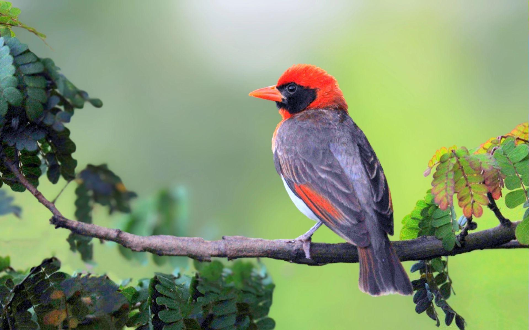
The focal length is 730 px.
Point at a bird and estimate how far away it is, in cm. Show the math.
Position in the image: (335, 173)
Edge pixels: (287, 69), (390, 292)
Size in the image = sqrt((390 - 287)**2 + (292 - 69)**2) = 246 px
Actual size ~ 13.6 cm
Depth = focal length * actual size / size in the image = 730 * 13.6 / 246 = 40.4 cm
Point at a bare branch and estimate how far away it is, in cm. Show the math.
Position in the image: (264, 245)
Edge pixels: (53, 222), (520, 245)
Size in the image = sqrt((520 - 53)**2 + (245 - 222)**2) = 468 px
Actual size ~ 21.7 cm
Depth = focal length * actual size / size in the image = 730 * 21.7 / 468 = 33.8 cm
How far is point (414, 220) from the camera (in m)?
0.366
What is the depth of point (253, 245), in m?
0.338
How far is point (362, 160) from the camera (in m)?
0.402
